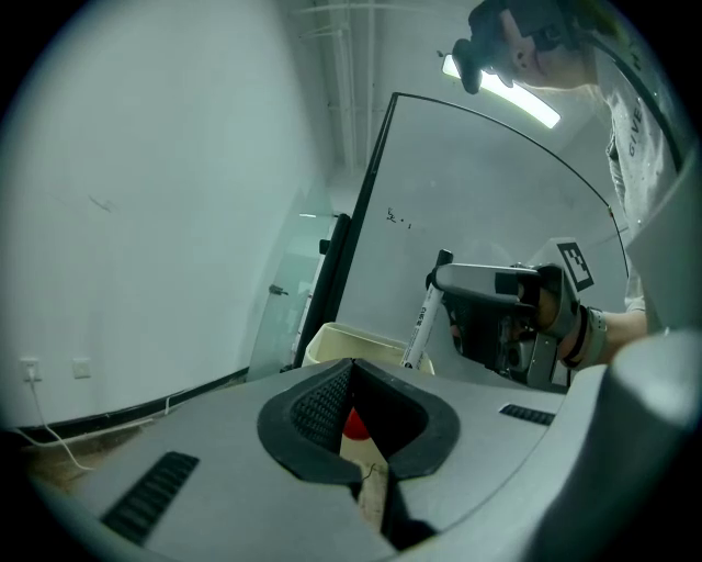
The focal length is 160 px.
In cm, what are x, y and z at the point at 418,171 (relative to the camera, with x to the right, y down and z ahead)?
(13.8, -22.0, 29.0)

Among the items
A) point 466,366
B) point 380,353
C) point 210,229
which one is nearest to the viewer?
point 380,353

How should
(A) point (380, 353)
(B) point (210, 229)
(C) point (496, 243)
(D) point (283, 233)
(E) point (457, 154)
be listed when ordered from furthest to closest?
(D) point (283, 233) → (B) point (210, 229) → (E) point (457, 154) → (C) point (496, 243) → (A) point (380, 353)

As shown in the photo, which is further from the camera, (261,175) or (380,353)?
(261,175)

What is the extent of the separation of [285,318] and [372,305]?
203.6cm

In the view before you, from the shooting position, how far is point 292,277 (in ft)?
6.62

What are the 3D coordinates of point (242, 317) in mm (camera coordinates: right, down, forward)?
(-1036, 371, 1408)

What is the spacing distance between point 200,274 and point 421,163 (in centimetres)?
133.6

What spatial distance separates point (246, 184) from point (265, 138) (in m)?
0.45

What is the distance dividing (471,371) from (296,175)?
2092mm

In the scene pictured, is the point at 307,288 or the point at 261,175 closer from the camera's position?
the point at 261,175

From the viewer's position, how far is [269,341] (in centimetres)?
180.3

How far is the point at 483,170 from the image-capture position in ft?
0.96

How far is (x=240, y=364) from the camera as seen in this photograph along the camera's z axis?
4.793 ft

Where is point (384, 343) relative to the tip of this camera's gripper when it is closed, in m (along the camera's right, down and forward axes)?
(0.038, 0.034, 0.105)

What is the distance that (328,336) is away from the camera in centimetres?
18.1

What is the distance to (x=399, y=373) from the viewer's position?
0.08 meters

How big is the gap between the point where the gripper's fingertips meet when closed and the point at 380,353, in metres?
0.07

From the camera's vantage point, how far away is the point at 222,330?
3.861 feet

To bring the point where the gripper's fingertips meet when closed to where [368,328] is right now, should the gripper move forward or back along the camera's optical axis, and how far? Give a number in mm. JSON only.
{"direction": "forward", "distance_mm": 120}

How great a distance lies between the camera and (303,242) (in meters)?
2.15

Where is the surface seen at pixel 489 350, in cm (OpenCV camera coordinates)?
(15.1, 7.8, 14.0)

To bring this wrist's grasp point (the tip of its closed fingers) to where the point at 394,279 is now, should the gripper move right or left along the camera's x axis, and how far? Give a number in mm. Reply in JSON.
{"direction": "right", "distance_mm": 58}

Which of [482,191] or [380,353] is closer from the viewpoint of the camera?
[380,353]

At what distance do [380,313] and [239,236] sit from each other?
136.8cm

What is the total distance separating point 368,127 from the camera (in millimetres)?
1858

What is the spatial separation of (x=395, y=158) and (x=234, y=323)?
5.493ft
